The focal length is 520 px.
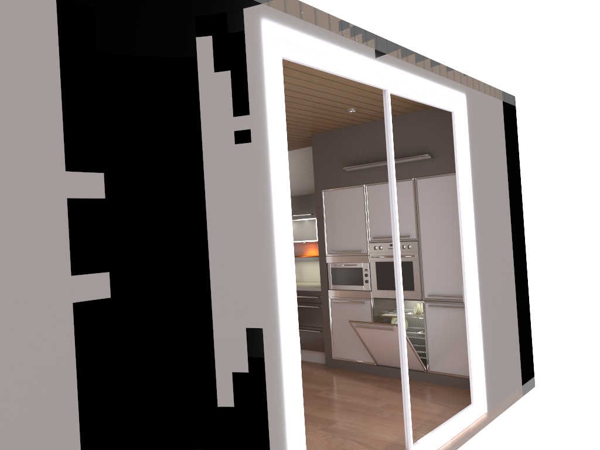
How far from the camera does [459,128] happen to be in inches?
169

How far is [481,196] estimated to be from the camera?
4437mm

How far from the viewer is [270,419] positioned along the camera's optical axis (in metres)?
2.44

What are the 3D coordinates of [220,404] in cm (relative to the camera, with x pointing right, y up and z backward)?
(-34, -76, -222)

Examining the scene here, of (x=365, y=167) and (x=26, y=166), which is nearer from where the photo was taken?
(x=26, y=166)

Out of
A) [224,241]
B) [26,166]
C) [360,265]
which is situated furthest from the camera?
[360,265]

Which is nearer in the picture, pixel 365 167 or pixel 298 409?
pixel 298 409

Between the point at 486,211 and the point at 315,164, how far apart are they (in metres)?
2.19

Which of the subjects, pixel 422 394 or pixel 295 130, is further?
pixel 295 130

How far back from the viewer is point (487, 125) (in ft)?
15.2

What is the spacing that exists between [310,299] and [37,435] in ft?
15.3

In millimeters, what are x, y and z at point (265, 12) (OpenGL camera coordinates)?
(-169, 1050, -2568)

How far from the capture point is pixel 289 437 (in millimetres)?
2523

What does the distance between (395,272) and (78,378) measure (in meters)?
2.20

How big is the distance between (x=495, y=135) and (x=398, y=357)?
7.75ft

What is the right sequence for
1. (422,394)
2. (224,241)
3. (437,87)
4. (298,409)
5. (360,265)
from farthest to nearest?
(360,265) → (422,394) → (437,87) → (298,409) → (224,241)

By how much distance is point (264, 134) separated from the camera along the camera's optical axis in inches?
99.0

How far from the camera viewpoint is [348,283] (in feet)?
19.0

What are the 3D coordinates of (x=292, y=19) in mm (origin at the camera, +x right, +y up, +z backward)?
(-41, 1073, -2715)

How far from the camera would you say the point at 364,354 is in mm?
5672

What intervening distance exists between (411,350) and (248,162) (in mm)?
3302

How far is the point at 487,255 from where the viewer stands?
446 cm

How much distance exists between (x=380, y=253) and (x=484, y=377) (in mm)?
1682
